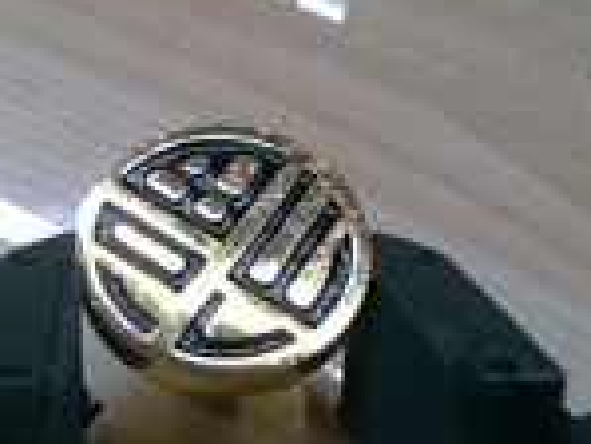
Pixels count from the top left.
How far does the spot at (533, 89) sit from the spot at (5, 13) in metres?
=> 0.094 meters
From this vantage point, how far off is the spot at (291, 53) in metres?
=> 0.154 meters
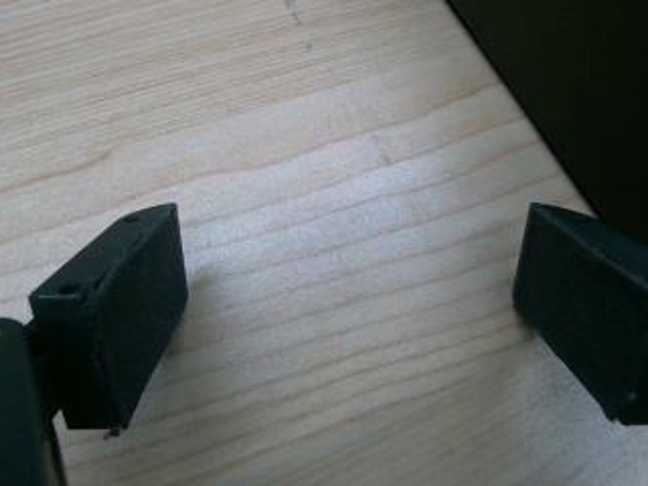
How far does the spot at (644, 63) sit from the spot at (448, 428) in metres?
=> 0.082 meters
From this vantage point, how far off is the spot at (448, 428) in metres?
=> 0.090 meters
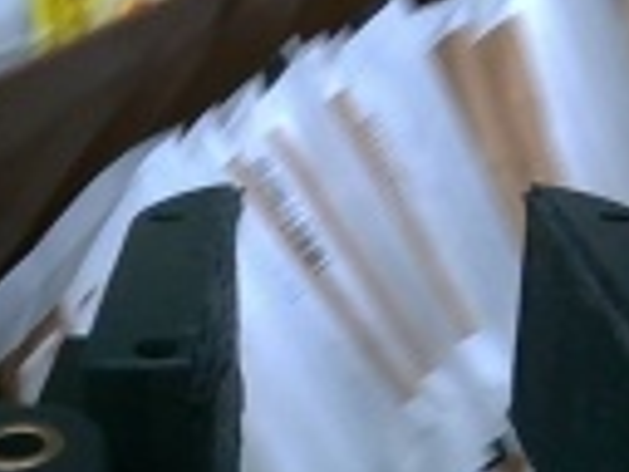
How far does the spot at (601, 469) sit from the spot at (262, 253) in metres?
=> 0.067 meters
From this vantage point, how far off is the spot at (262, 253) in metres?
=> 0.146 meters
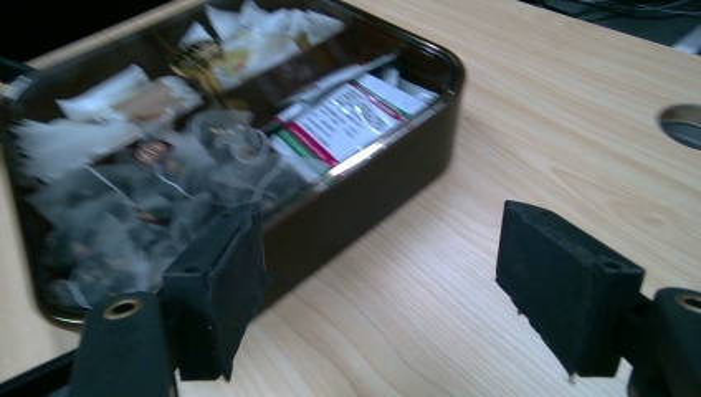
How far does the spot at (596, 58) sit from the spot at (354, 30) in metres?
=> 0.211 meters
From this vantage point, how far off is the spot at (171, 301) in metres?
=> 0.065 meters
